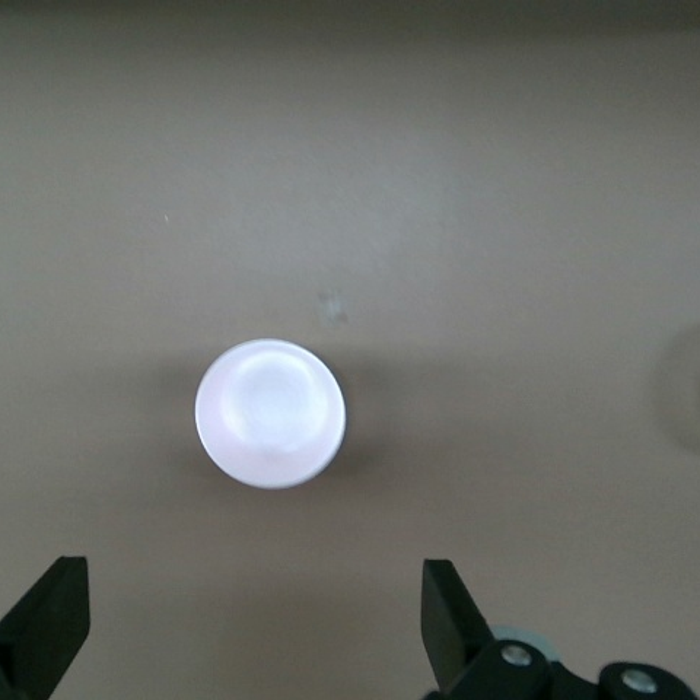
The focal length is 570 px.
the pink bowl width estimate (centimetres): 12.6
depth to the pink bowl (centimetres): 49.6
